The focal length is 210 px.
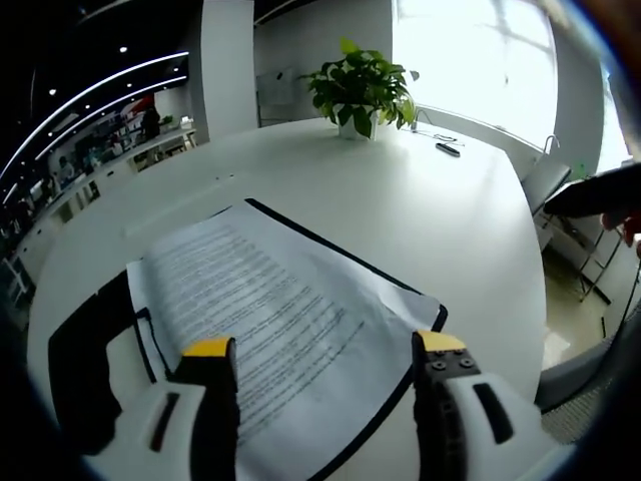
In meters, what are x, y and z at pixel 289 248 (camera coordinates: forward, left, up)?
(0.223, 0.036, -0.008)

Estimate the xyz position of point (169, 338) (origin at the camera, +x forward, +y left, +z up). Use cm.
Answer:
(12.9, 13.0, -8.2)

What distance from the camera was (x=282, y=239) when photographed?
23.4 cm

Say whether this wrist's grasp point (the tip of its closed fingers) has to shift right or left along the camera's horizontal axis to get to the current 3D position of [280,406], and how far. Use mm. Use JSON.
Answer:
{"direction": "left", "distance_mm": 31}

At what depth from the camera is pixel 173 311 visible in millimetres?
150

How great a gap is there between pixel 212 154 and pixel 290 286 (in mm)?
640

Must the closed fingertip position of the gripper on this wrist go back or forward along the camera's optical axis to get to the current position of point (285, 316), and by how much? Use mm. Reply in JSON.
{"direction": "forward", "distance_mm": 41}

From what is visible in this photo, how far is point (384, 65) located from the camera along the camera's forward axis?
48.7 cm

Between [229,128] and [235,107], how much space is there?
0.987ft

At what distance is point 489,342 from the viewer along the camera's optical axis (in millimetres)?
130

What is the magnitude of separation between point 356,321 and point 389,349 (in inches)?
1.33

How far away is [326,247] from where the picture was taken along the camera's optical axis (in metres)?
0.234

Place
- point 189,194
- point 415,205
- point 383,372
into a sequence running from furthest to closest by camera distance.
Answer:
point 189,194 > point 415,205 > point 383,372

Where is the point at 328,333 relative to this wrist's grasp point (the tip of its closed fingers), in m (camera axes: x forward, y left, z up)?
(0.029, 0.000, -0.009)

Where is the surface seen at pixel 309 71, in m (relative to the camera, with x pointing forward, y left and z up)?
(2.192, 0.187, 2.302)

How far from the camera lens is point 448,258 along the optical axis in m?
0.217

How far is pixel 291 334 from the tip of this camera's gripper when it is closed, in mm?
41

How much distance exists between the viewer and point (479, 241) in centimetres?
23.9

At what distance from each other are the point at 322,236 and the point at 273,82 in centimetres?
342.7

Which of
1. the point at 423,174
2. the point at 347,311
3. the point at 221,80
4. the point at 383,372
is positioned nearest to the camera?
the point at 383,372

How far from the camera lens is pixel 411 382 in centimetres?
11.7

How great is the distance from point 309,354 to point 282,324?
33mm

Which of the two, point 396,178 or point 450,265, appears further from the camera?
point 396,178

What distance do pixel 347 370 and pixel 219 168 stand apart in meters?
0.524

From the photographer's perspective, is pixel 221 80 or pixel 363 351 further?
pixel 221 80

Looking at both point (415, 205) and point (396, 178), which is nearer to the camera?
point (415, 205)

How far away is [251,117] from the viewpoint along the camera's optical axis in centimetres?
245.0
